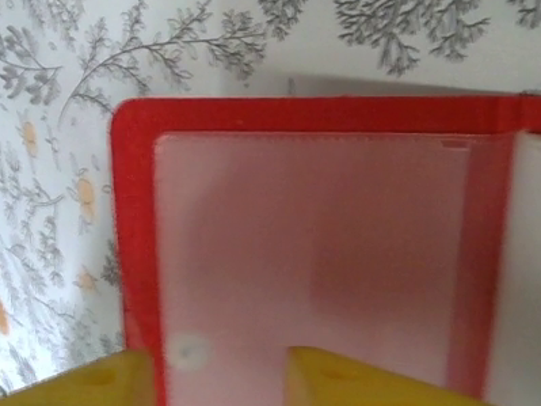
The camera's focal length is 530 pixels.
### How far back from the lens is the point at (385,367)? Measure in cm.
10.9 centimetres

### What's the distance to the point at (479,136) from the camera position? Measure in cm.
9.5 centimetres

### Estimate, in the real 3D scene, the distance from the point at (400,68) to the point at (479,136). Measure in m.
0.023 metres

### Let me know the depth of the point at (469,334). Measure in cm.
10.4 centimetres

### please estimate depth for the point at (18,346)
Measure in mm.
332 millimetres

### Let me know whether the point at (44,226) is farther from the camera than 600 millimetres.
no

